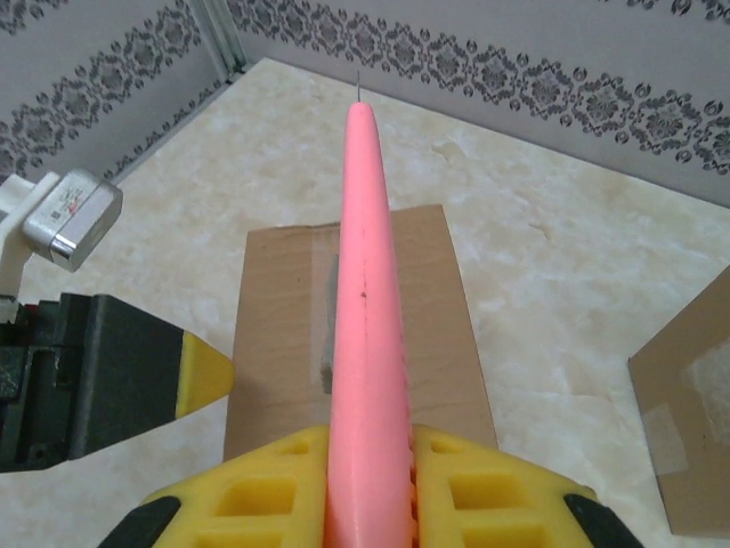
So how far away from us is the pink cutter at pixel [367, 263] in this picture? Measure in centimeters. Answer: Roughly 9 cm.
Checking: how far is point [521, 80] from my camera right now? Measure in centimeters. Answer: Roughly 49 cm.
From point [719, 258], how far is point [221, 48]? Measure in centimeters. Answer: Roughly 73 cm.
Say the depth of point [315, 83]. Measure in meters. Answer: Roughly 0.66 m.
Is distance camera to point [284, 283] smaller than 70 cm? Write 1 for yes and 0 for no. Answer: 1
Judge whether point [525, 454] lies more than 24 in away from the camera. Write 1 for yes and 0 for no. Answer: 0
